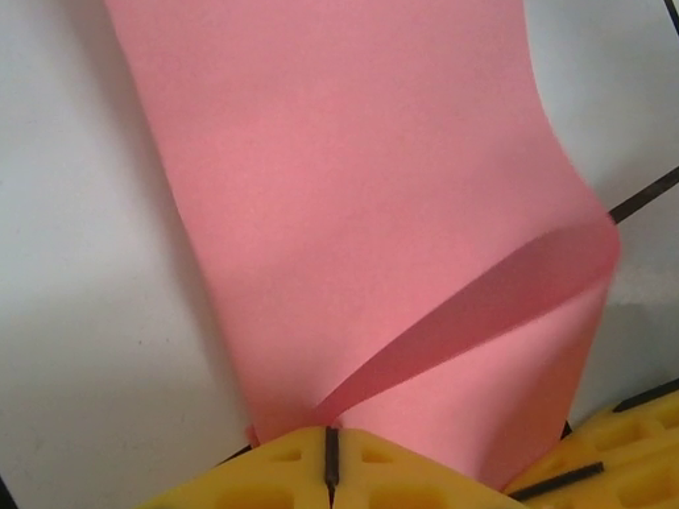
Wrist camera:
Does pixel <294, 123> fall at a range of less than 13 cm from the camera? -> yes
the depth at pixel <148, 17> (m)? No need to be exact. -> about 0.09 m
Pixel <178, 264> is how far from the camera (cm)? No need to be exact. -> about 9 cm
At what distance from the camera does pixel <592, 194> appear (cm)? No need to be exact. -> about 13 cm
